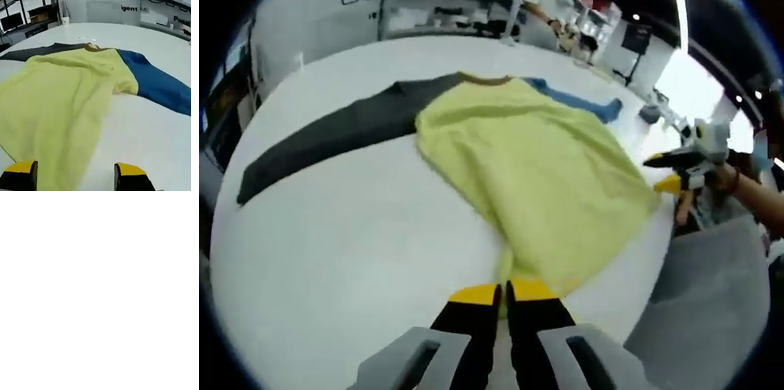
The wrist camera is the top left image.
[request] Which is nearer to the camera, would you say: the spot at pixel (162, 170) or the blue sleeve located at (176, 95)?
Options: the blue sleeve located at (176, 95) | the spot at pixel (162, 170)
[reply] the spot at pixel (162, 170)
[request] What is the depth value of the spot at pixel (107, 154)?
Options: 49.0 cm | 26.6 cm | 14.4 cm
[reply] 14.4 cm
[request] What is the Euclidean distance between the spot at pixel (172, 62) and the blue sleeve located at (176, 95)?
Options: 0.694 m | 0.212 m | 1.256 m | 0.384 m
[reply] 0.212 m
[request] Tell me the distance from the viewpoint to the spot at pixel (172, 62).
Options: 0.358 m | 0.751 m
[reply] 0.358 m
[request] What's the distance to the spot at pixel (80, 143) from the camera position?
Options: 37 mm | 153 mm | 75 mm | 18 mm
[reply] 153 mm
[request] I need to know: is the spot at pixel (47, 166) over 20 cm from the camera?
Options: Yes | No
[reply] No
